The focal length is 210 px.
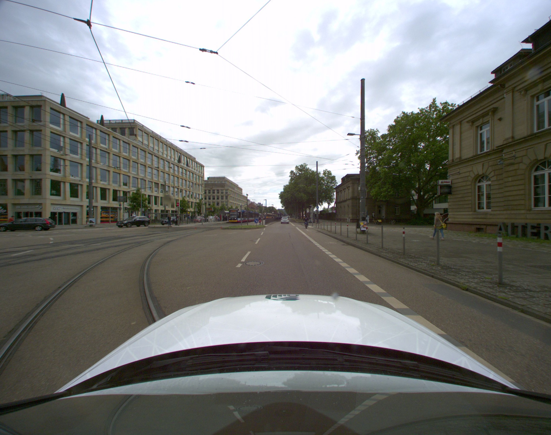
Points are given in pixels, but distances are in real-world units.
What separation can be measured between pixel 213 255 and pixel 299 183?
5731cm

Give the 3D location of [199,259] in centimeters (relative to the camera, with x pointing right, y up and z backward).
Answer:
(-292, -154, -750)

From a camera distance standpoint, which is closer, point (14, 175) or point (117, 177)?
point (14, 175)

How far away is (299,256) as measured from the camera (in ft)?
27.2

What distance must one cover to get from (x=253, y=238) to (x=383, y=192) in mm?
29847

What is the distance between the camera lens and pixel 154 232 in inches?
811

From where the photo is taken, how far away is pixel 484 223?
1521 centimetres

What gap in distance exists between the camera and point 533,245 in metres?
9.53

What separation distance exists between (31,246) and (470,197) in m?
29.1

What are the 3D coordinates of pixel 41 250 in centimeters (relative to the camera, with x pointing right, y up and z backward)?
(-1102, -159, -954)

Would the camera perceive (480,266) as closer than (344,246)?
Yes

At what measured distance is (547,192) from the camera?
41.6 feet

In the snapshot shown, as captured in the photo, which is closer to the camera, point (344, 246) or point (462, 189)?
point (344, 246)

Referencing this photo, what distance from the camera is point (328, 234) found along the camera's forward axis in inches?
721

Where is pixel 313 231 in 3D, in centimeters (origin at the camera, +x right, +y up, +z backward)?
(375, -167, -2247)

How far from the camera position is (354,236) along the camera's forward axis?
1599cm

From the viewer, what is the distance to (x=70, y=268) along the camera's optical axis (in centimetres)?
621

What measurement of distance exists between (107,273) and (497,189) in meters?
22.0

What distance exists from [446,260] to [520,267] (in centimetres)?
166

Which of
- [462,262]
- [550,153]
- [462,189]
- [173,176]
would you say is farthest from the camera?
[173,176]

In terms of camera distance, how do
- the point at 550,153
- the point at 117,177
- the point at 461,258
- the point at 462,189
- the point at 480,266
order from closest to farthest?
the point at 480,266
the point at 461,258
the point at 550,153
the point at 462,189
the point at 117,177

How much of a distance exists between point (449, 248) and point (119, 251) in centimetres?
1506

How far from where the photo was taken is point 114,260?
732cm
